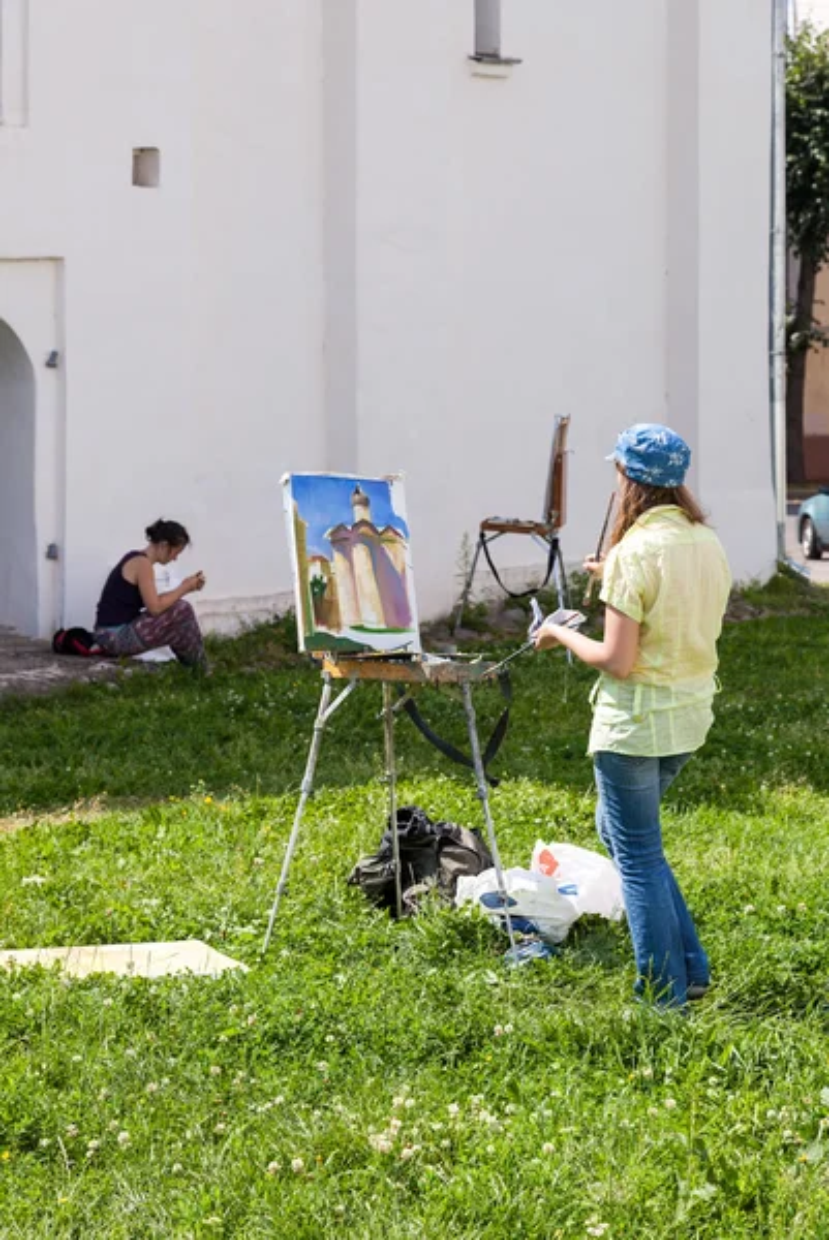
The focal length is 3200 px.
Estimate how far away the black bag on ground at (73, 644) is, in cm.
2106.0
